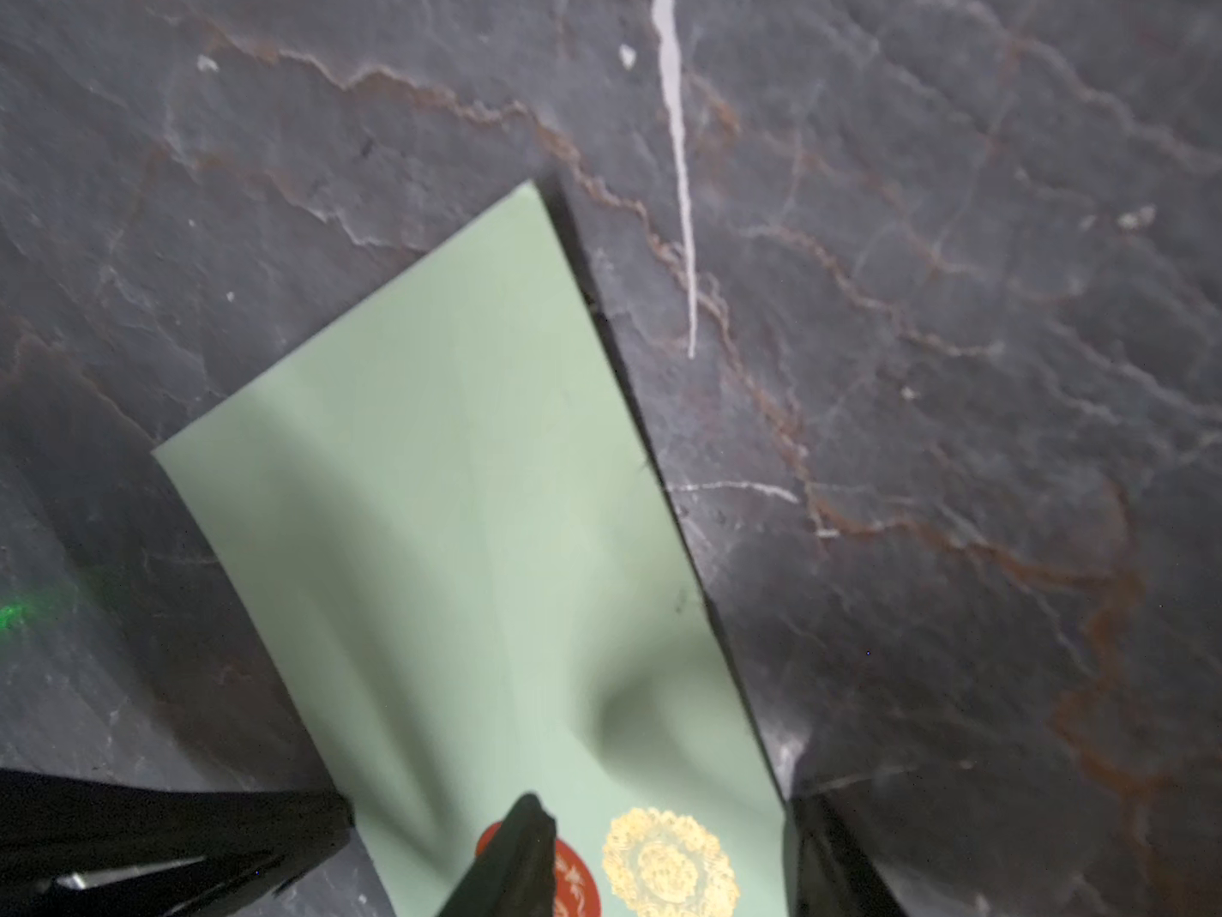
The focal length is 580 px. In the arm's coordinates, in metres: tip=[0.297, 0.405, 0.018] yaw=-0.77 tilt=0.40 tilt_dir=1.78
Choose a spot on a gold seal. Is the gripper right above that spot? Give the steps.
Gold seal: at (669, 871)
Where the gripper would land: (690, 798)
Error right in the picture ≈ -0.004 m
Error up in the picture ≈ -0.016 m
Picture right, in the arm's axes = (cos(yaw), sin(yaw)) = (cos(-0.77), sin(-0.77)) = (0.718, -0.696)
Picture up, in the arm's axes = (-sin(yaw), cos(yaw)) = (0.696, 0.718)
Move = error right × picture right + error up × picture up = -0.004 × (0.718, -0.696) + (-0.016) × (0.696, 0.718) = (-0.014, -0.009) m
Target = tip + move = (0.297, 0.405) + (-0.014, -0.009) = (0.283, 0.396) m
Length of the move = √((-0.014)² + (-0.009)²) = 0.017 m
Lined up (within 0.02 m)? 0.017 < 0.02, so yes
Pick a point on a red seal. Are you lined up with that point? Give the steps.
Red seal: at (578, 910)
Where the gripper would land: (690, 798)
Error right in the picture ≈ -0.024 m
Error up in the picture ≈ -0.033 m
Picture right, in the arm's axes = (cos(yaw), sin(yaw)) = (cos(-0.77), sin(-0.77)) = (0.718, -0.696)
Picture up, in the arm's axes = (-sin(yaw), cos(yaw)) = (0.696, 0.718)
Move = error right × picture right + error up × picture up = -0.024 × (0.718, -0.696) + (-0.033) × (0.696, 0.718) = (-0.040, -0.007) m
Target = tip + move = (0.297, 0.405) + (-0.040, -0.007) = (0.257, 0.398) m
Length of the move = √((-0.040)² + (-0.007)²) = 0.041 m
Lined up (within 0.02 m)? 0.041 ≥ 0.02, so no
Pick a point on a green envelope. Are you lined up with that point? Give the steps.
Green envelope: at (424, 496)
Where the gripper would land: (690, 798)
Error right in the picture ≈ -0.052 m
Error up in the picture ≈ 0.046 m
Picture right, in the arm's axes = (cos(yaw), sin(yaw)) = (cos(-0.77), sin(-0.77)) = (0.718, -0.696)
Picture up, in the arm's axes = (-sin(yaw), cos(yaw)) = (0.696, 0.718)
Move = error right × picture right + error up × picture up = -0.052 × (0.718, -0.696) + 0.046 × (0.696, 0.718) = (-0.005, 0.069) m
Target = tip + move = (0.297, 0.405) + (-0.005, 0.069) = (0.292, 0.474) m
Length of the move = √((-0.005)² + 0.069²) = 0.069 m
Lined up (within 0.02 m)? 0.069 ≥ 0.02, so no
